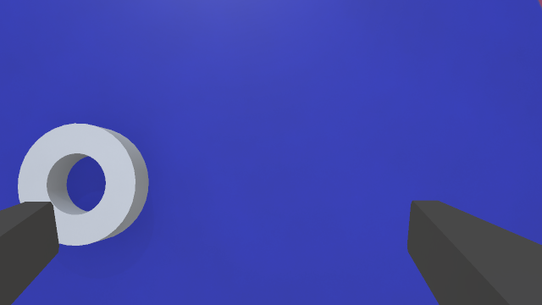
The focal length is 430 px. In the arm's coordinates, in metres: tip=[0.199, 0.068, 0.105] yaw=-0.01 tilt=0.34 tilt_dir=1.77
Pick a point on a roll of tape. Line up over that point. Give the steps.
Roll of tape: at (57, 166)
Spot straight below the gripper: (269, 201)
Offset right in the picture: about -0.112 m
Offset up in the picture: about 0.019 m
Picture right, in the arm's axes = (cos(yaw), sin(yaw)) = (cos(-0.01), sin(-0.01)) = (1.000, -0.010)
Picture up, in the arm's axes = (-sin(yaw), cos(yaw)) = (0.010, 1.000)
Move = offset right * picture right + offset up * picture up = -0.112 * (1.000, -0.010) + 0.019 * (0.010, 1.000) = (-0.112, 0.020) m
New position = tip + move = (0.199, 0.068) + (-0.112, 0.020) = (0.087, 0.088) m
Length of the move = sqrt((-0.112)^2 + 0.020^2) = 0.114 m
Lined up to begin with (within 0.02 m)? 0.114 >= 0.02, so no
